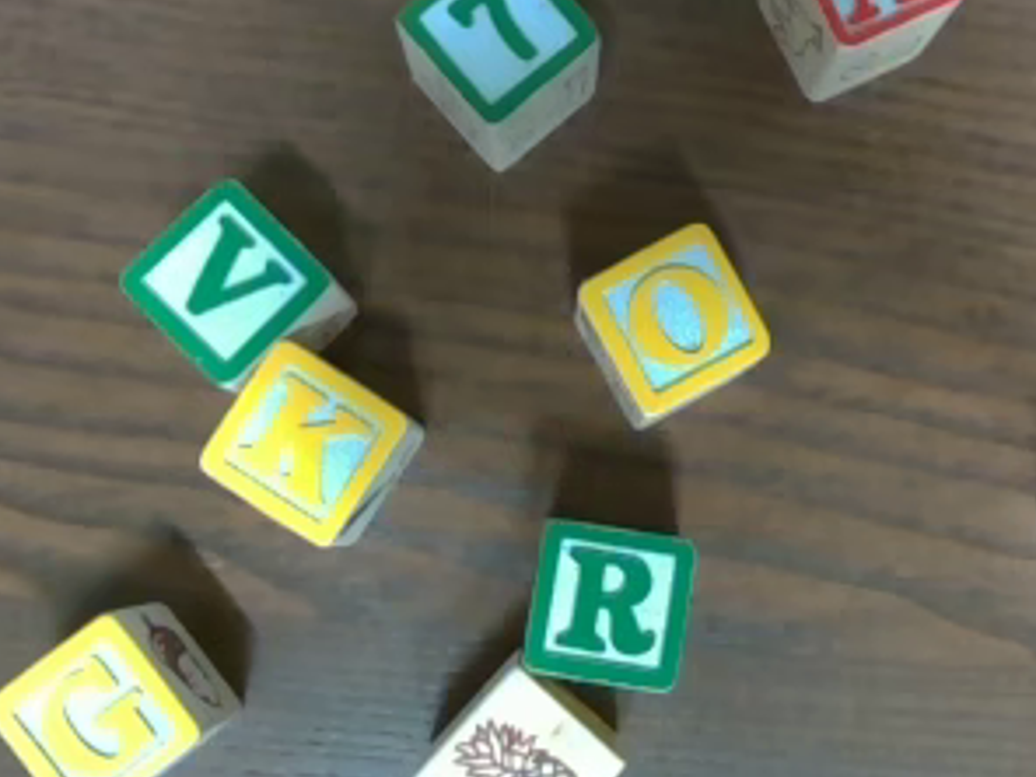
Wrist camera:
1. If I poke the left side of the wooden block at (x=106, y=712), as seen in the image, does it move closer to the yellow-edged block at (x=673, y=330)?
Yes.
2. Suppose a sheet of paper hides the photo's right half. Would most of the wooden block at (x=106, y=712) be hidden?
No.
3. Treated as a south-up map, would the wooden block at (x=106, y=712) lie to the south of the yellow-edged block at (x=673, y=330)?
No.
